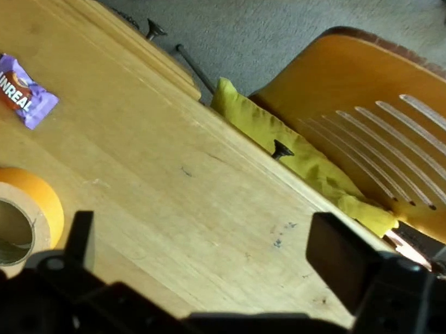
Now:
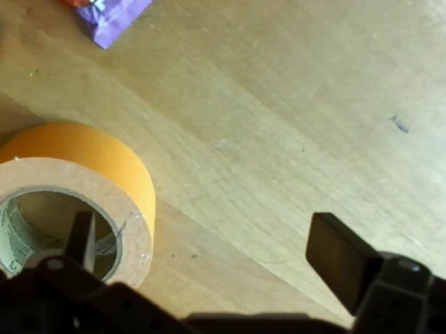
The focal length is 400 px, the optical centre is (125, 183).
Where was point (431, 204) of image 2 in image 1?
[216, 219]
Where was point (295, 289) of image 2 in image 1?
[154, 279]
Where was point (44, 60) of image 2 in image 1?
[1, 135]
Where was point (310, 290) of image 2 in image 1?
[163, 280]
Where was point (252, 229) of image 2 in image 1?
[121, 235]
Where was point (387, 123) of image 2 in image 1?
[179, 171]
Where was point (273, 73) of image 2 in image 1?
[116, 143]
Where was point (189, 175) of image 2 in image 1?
[81, 200]
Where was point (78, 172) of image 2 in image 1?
[9, 189]
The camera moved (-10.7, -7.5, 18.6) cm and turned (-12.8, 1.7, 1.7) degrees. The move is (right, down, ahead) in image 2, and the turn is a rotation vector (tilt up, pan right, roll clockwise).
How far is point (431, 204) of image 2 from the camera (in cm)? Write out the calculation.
Match in image 1: (216, 219)
Lens distortion: small
With the camera's turn undone = (216, 219) rotated by (12.8, -1.7, -1.7) degrees = (204, 127)
Parallax in x = 204 - 431 = -227 px
Pixels from centre = 204 - 125 = 79 px
Depth = (focal length * move right - pixels from centre * move ahead) / parallax = (400 * (-10.7) - 79 * 18.6) / (-227) = (-4280 - 1469.4) / (-227) = -5749.4 / (-227) = 25.3 cm
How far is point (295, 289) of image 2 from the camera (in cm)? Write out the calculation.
Match in image 1: (154, 279)
Lens distortion: small
With the camera's turn undone = (154, 279) rotated by (12.8, -1.7, -1.7) degrees = (143, 187)
Parallax in x = 143 - 295 = -152 px
Pixels from centre = 143 - 125 = 18 px
Depth = (focal length * move right - pixels from centre * move ahead) / parallax = (400 * (-10.7) - 18 * 18.6) / (-152) = (-4280 - 334.8) / (-152) = -4614.8 / (-152) = 30.4 cm
